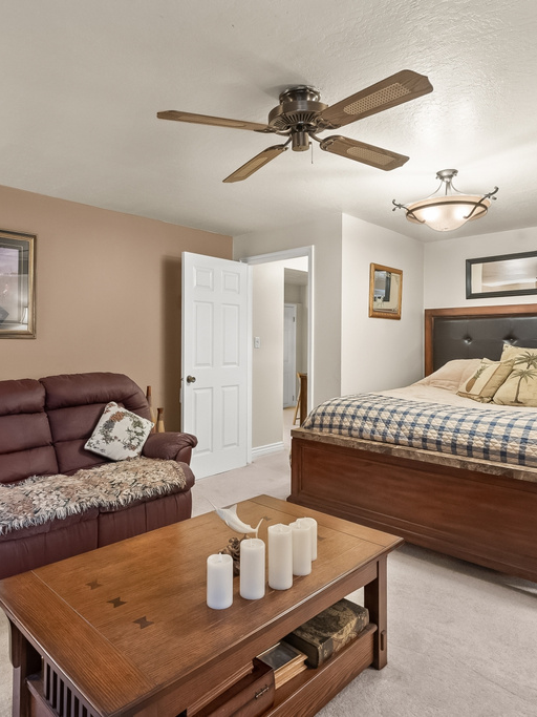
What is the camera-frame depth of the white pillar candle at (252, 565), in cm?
145.2
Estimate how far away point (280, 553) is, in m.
1.514
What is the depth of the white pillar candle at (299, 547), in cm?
160.1
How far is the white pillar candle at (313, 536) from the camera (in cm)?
168.7
